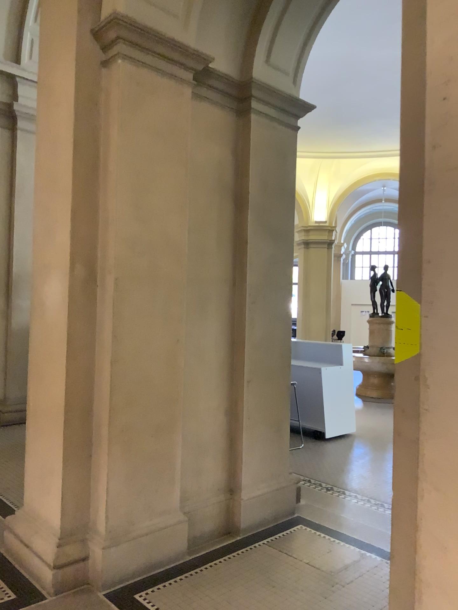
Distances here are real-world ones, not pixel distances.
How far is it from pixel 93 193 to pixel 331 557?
272 centimetres

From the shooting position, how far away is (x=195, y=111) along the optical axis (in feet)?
11.3

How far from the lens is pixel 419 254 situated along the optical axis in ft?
5.14

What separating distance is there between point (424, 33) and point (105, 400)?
7.87 feet

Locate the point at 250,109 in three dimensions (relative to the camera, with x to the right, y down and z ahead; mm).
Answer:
(165, -1386, 3729)

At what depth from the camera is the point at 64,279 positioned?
300cm

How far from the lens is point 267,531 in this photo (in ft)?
11.9

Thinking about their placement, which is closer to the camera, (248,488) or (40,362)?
(40,362)

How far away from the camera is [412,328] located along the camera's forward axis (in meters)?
1.55

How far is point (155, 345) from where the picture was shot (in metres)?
3.09

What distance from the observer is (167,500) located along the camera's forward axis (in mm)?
3139

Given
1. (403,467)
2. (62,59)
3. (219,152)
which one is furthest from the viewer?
(219,152)

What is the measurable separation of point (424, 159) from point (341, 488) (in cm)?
371

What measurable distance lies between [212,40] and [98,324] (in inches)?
82.3

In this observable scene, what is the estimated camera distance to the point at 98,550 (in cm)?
285

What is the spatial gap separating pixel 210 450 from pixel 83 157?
2.10 meters

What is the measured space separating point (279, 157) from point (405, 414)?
2.78m

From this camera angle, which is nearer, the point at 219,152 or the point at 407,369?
the point at 407,369

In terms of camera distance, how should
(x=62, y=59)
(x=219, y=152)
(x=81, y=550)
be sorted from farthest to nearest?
(x=219, y=152), (x=62, y=59), (x=81, y=550)

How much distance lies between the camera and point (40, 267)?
120 inches

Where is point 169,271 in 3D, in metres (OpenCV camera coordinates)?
(-0.37, -0.17, 3.19)

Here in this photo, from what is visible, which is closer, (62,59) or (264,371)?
(62,59)

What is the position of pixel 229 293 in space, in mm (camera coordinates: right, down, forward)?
(7, -38, 3688)
